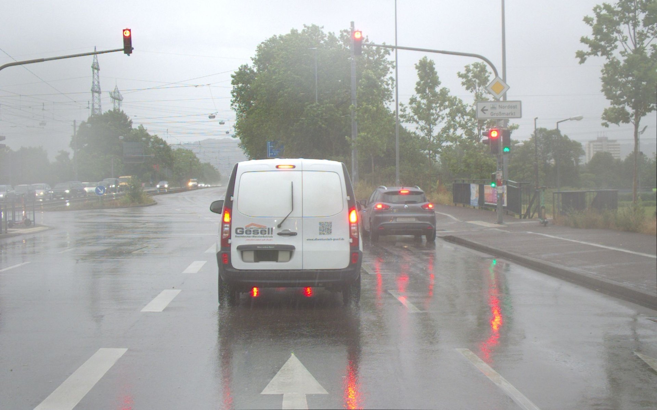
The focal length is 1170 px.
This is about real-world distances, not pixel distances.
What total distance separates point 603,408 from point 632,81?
2684cm

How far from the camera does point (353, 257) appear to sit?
1372 centimetres

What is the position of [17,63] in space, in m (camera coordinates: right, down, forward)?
(-10.26, -4.55, 39.01)

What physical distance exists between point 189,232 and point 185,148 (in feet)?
3.19

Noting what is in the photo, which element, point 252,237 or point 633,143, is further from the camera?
point 633,143

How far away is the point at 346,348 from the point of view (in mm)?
13673

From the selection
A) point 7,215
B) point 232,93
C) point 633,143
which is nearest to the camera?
point 232,93

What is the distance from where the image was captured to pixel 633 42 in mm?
33085

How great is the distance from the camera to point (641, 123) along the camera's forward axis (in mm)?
33052

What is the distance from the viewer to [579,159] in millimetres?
39129

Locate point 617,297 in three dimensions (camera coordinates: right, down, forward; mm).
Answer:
(3889, 1287, 15643)

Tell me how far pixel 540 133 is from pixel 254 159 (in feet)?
87.9

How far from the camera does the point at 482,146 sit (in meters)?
57.0

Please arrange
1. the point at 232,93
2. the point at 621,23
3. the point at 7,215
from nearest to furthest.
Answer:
the point at 232,93
the point at 621,23
the point at 7,215

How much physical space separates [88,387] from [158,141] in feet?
17.6

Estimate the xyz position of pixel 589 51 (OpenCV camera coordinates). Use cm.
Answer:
(755, -427, 3363)

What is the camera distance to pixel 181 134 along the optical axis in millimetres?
13601

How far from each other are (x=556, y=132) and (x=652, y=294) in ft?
81.6

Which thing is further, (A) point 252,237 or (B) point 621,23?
(B) point 621,23

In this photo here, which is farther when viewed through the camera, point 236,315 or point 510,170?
point 510,170

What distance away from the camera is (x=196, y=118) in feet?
44.4

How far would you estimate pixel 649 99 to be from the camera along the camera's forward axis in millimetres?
32819

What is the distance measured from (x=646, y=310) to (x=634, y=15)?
69.4 ft
